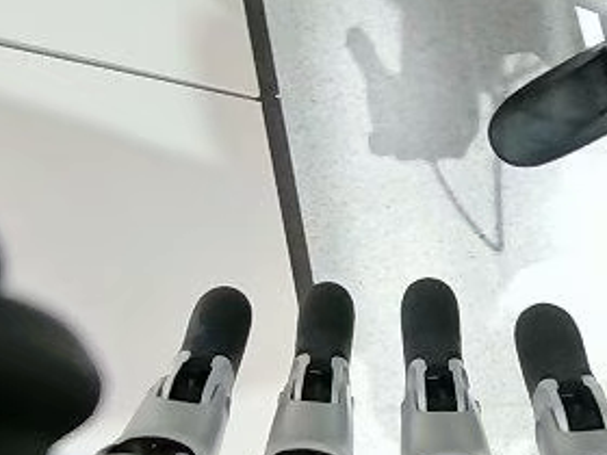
camera range to the point at (230, 96) (cm) = 46.8
the point at (389, 308) camera distance (cm) = 54.7
distance from camera to the point at (280, 248) (cm) = 50.2
camera depth of the point at (432, 226) (cm) = 53.4
camera depth of the point at (525, 98) (cm) = 49.6
estimated depth of the point at (347, 55) (cm) = 54.8
